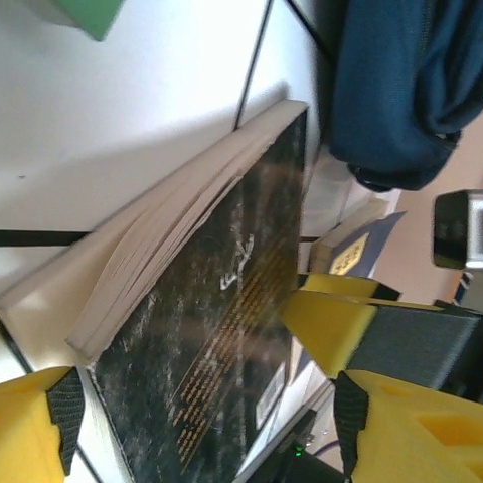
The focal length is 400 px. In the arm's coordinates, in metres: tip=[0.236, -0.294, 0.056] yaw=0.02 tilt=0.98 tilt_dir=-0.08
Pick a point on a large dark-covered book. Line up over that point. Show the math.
Large dark-covered book: pixel (182, 344)
Going straight down, the gripper lands at: (125, 343)
Offset right in the image ~ 0.024 m
Offset up in the image ~ -0.019 m
Image right, in the arm's axes = (cos(yaw), sin(yaw)) = (cos(0.02), sin(0.02)) = (1.000, 0.020)
Image up, in the arm's axes = (-sin(yaw), cos(yaw)) = (-0.020, 1.000)
Move = offset right * image right + offset up * image up = 0.024 * (1.000, 0.020) + (-0.019) * (-0.020, 1.000) = (0.024, -0.019) m
Goal = tip + move = (0.236, -0.294) + (0.024, -0.019) = (0.260, -0.313) m
Distance to move = sqrt(0.024**2 + (-0.019)**2) = 0.031 m
Lined up to begin with (within 0.02 m)? 0.031 >= 0.02, so no
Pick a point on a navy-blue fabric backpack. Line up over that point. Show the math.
Navy-blue fabric backpack: pixel (416, 65)
Going straight down, the gripper lands at: (125, 343)
Offset right in the image ~ 0.139 m
Offset up in the image ~ 0.056 m
Image right, in the arm's axes = (cos(yaw), sin(yaw)) = (cos(0.02), sin(0.02)) = (1.000, 0.020)
Image up, in the arm's axes = (-sin(yaw), cos(yaw)) = (-0.020, 1.000)
Move = offset right * image right + offset up * image up = 0.139 * (1.000, 0.020) + 0.056 * (-0.020, 1.000) = (0.138, 0.059) m
Goal = tip + move = (0.236, -0.294) + (0.138, 0.059) = (0.374, -0.235) m
Distance to move = sqrt(0.138**2 + 0.059**2) = 0.150 m
Lined up to begin with (within 0.02 m)? 0.150 >= 0.02, so no
